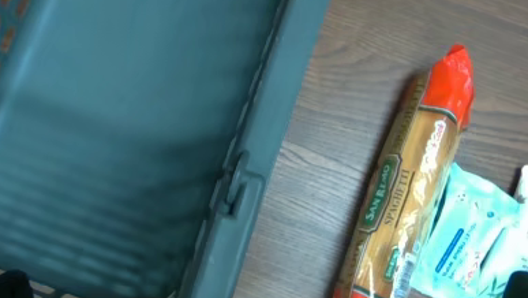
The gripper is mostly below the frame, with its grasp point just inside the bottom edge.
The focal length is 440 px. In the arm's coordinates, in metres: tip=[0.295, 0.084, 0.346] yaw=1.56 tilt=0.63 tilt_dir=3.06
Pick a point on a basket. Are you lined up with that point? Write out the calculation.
Basket: pixel (71, 33)
Going straight down, the gripper lands at: (240, 234)
Error right in the picture ≈ -0.172 m
Error up in the picture ≈ 0.195 m
Picture right, in the arm's axes = (cos(yaw), sin(yaw)) = (cos(1.56), sin(1.56)) = (0.011, 1.000)
Picture up, in the arm's axes = (-sin(yaw), cos(yaw)) = (-1.000, 0.011)
Move = error right * picture right + error up * picture up = -0.172 * (0.011, 1.000) + 0.195 * (-1.000, 0.011) = (-0.197, -0.170) m
New position = tip + move = (0.295, 0.084) + (-0.197, -0.170) = (0.098, -0.086) m
Distance to move = sqrt((-0.197)^2 + (-0.170)^2) = 0.260 m
Lined up (within 0.02 m)? 0.260 >= 0.02, so no
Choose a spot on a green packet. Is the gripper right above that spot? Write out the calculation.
Green packet: pixel (478, 211)
Going straight down, the gripper lands at: (240, 234)
Error right in the picture ≈ 0.227 m
Error up in the picture ≈ 0.023 m
Picture right, in the arm's axes = (cos(yaw), sin(yaw)) = (cos(1.56), sin(1.56)) = (0.011, 1.000)
Picture up, in the arm's axes = (-sin(yaw), cos(yaw)) = (-1.000, 0.011)
Move = error right * picture right + error up * picture up = 0.227 * (0.011, 1.000) + 0.023 * (-1.000, 0.011) = (-0.021, 0.227) m
New position = tip + move = (0.295, 0.084) + (-0.021, 0.227) = (0.274, 0.311) m
Distance to move = sqrt((-0.021)^2 + 0.227^2) = 0.228 m
Lined up (within 0.02 m)? 0.228 >= 0.02, so no
